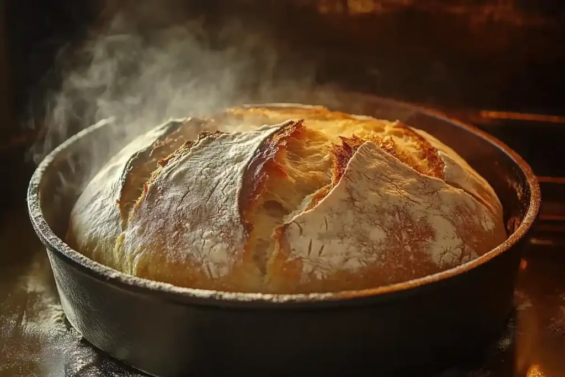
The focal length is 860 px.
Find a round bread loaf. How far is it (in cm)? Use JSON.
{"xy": [287, 203], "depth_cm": 45.5}
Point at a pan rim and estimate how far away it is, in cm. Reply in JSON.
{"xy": [272, 300], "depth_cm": 38.5}
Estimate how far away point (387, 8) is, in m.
0.65
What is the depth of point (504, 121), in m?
0.66
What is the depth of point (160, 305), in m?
0.40
